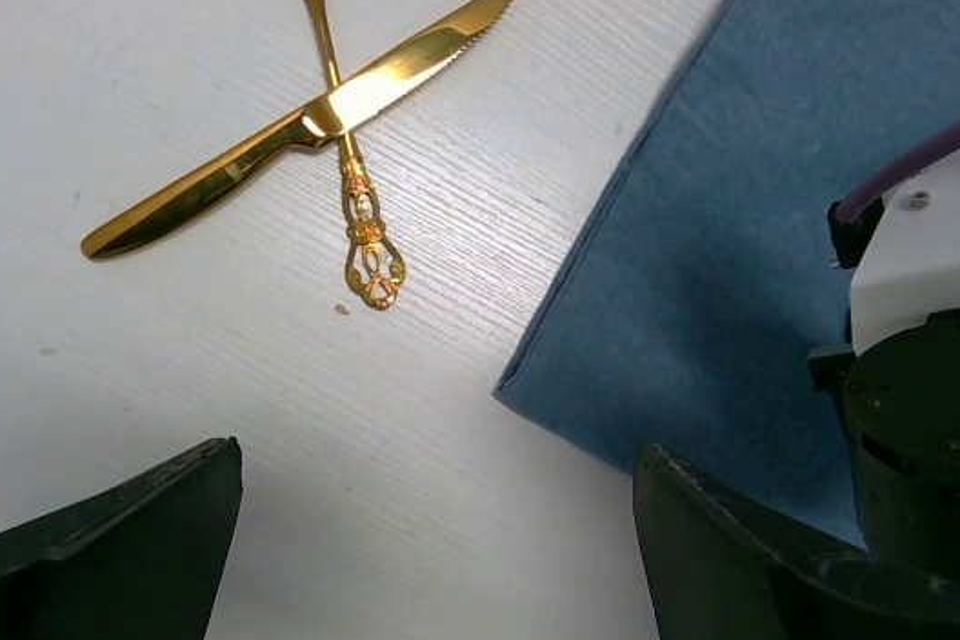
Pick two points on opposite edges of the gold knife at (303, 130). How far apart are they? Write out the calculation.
True size ≈ 20.5 cm
Endpoints: (93, 259), (505, 8)
Size in the image = √((505 - 93)² + (259 - 8)²) = 482 px
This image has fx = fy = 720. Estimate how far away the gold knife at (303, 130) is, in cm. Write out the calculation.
Distance = focal length × true size / size in the image = 720 × 20.5 / 482 = 30.6 cm
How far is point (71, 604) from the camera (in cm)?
8.7
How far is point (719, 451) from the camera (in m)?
0.348
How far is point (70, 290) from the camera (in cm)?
29.1
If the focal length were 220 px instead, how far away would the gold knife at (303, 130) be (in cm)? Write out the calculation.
Distance = focal length × true size / size in the image = 220 × 20.5 / 482 = 9.4 cm
